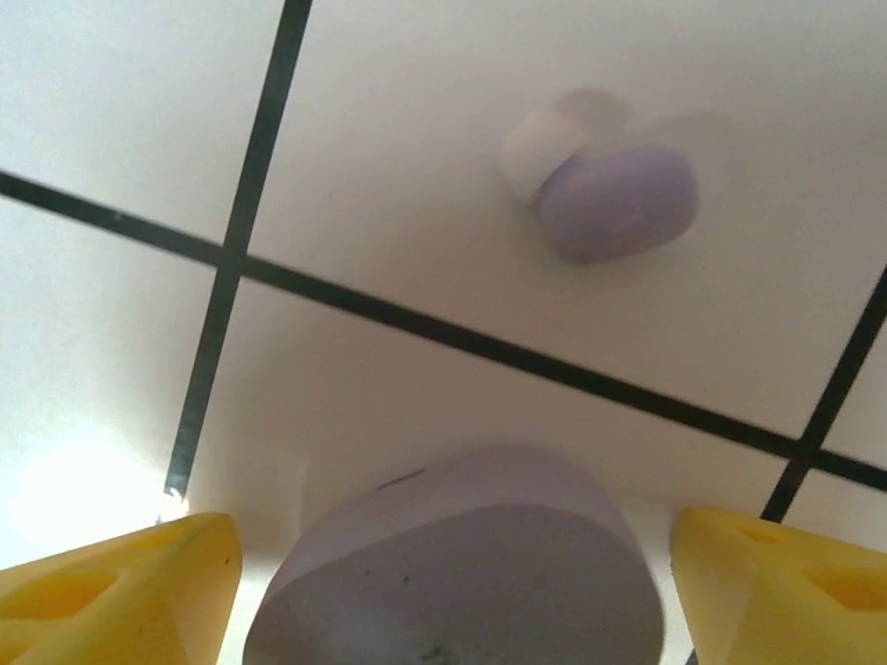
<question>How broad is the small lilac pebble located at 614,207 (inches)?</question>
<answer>0.6</answer>
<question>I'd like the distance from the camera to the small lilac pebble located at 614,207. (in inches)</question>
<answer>2.9</answer>
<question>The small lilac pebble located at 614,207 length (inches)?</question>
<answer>0.9</answer>
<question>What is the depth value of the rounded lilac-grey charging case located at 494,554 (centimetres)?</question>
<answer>6.9</answer>
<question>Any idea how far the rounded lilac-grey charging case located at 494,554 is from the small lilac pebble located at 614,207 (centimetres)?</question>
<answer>4.8</answer>
